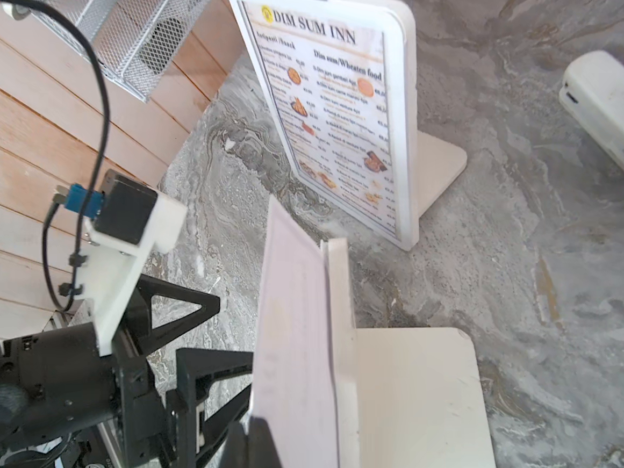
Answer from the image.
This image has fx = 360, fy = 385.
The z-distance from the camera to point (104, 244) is 18.2 cm.
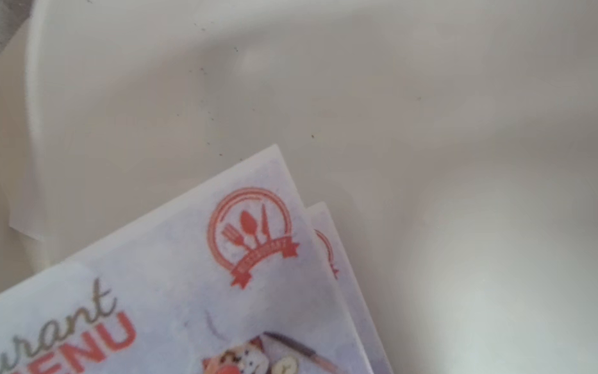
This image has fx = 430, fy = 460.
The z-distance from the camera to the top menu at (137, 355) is 12.4 cm.
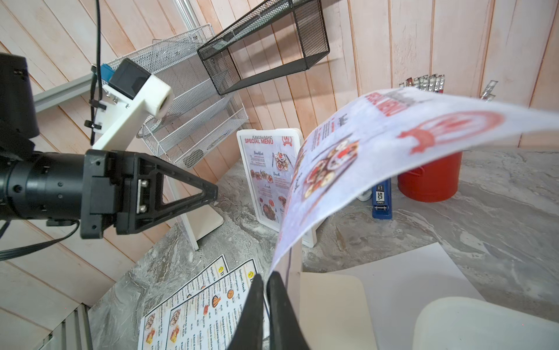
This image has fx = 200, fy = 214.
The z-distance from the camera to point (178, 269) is 49.6 cm.
